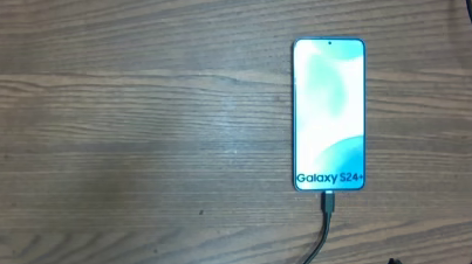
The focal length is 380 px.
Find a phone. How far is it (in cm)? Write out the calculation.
Pixel: (328, 56)
Edge pixels: (329, 37), (329, 189)
Size in pixels = 189 - 37 = 152 px
True size ≈ 15.7 cm
Depth = focal length · true size / size in pixels = 380 · 15.7 / 152 = 39.2 cm
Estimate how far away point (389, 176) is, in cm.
40.8
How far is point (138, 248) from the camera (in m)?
0.392
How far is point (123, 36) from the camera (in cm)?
38.4
